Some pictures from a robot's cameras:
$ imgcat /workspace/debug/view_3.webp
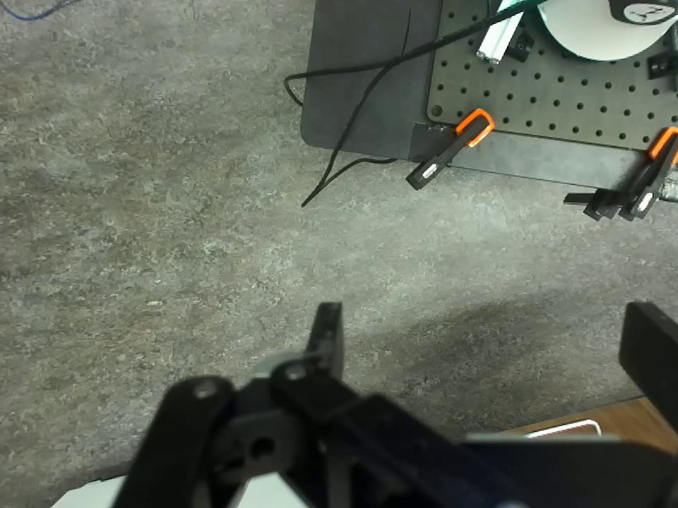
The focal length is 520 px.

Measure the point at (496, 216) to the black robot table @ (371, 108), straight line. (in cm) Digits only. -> 82.9
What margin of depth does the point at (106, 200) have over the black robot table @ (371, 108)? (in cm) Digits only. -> 91.0
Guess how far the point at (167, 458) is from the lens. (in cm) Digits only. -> 9.1
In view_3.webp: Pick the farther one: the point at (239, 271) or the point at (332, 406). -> point at (239, 271)
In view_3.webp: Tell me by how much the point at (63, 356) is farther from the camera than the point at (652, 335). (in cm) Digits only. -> 145.2
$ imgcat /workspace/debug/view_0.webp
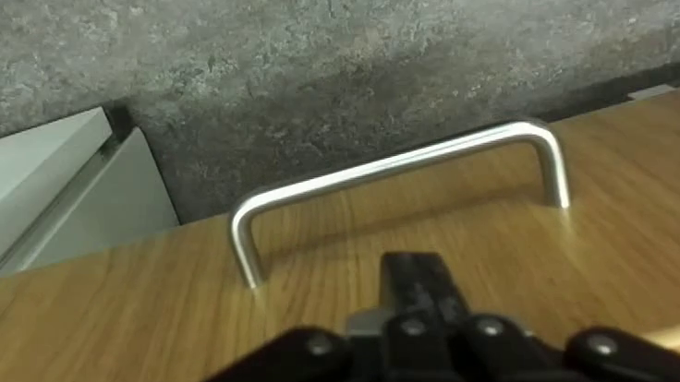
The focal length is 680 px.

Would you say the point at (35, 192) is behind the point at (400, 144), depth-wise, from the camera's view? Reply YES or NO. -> NO
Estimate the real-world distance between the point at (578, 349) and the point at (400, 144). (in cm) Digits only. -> 90.6
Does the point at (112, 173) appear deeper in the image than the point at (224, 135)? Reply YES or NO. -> NO
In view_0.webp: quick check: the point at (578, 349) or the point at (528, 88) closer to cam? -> point at (578, 349)
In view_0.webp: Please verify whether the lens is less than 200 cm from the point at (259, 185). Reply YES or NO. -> YES
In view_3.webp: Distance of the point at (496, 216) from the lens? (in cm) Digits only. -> 133.0
